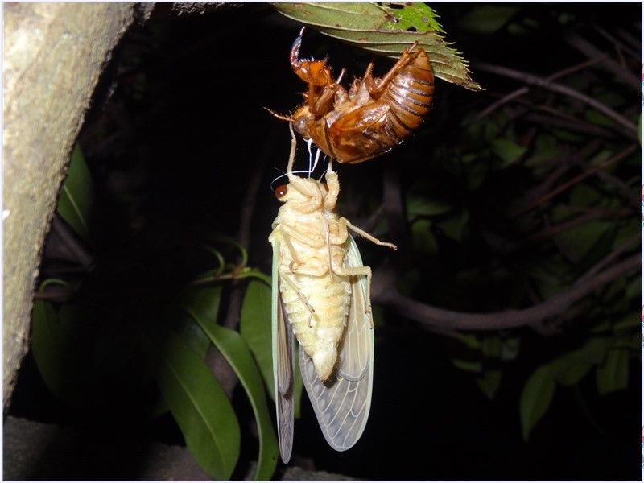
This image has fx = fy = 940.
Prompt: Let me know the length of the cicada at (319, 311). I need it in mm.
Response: approx. 57 mm

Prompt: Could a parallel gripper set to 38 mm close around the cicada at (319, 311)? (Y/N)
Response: Y

